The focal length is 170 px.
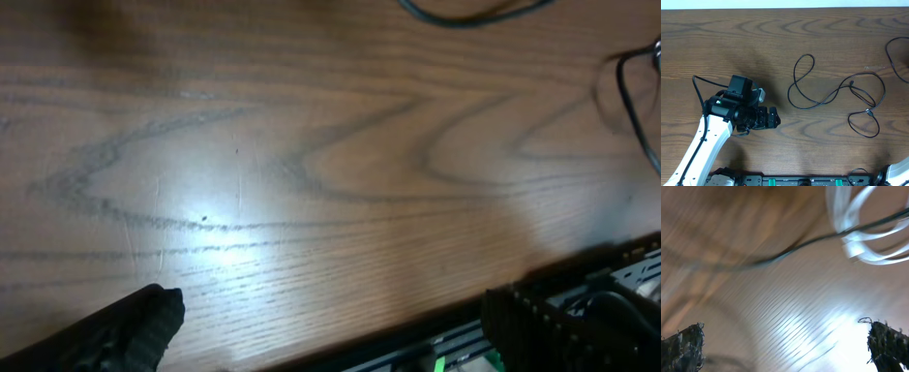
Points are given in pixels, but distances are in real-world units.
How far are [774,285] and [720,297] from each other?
72mm

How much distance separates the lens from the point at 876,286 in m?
0.203

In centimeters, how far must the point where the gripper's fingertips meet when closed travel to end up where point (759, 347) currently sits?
15.3

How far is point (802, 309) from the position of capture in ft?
0.702

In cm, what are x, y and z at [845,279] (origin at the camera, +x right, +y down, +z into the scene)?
(7.3, 0.1, 20.3)

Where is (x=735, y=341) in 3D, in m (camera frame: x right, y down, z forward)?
(-0.069, 0.087, 0.232)

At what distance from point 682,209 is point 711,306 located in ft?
0.401

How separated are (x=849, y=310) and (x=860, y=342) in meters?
0.049

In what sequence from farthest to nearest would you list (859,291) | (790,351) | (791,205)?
(790,351), (859,291), (791,205)

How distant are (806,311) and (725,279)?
10.9cm

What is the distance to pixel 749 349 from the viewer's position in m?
0.234

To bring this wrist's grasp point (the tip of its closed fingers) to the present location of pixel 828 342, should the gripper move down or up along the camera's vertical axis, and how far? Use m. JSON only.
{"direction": "down", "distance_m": 0.050}

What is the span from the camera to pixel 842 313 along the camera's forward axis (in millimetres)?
213

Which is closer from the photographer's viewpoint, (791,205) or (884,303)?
(791,205)

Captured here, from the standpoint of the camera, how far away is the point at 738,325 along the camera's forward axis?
0.738 ft

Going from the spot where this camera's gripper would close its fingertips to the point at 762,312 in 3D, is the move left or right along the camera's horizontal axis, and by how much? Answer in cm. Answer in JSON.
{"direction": "left", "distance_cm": 2.8}

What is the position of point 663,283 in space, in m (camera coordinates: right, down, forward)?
(-0.159, 0.006, 0.214)

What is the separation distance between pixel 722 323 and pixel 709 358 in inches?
2.44

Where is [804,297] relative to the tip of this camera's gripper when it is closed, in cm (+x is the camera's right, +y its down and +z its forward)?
(2.6, -1.1, 11.6)

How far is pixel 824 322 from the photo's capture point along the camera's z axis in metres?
0.217

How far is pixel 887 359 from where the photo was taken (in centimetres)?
7.4

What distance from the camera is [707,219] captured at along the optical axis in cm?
19.1

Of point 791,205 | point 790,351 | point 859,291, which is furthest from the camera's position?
point 790,351

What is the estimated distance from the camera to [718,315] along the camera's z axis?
222 millimetres

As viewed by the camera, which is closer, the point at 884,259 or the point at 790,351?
the point at 884,259

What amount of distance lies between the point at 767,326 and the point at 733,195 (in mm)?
164

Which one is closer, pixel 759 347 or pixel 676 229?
pixel 676 229
